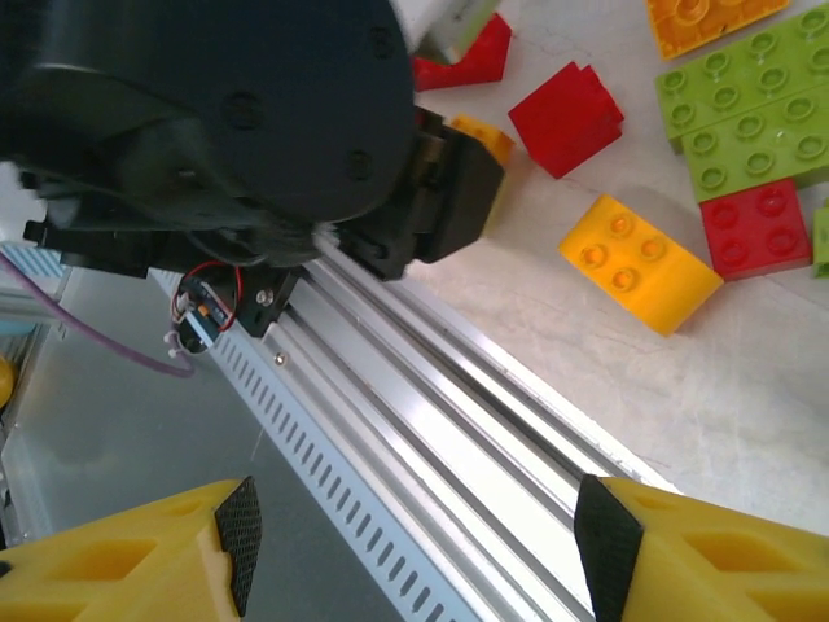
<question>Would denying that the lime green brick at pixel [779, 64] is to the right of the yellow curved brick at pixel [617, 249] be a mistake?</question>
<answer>Yes.</answer>
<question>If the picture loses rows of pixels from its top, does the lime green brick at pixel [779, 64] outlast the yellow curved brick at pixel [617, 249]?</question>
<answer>No.</answer>
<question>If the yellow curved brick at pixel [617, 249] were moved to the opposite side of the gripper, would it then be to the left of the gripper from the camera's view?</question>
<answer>Yes.</answer>
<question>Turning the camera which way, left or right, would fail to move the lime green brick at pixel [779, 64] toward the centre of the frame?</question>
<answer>Left.</answer>
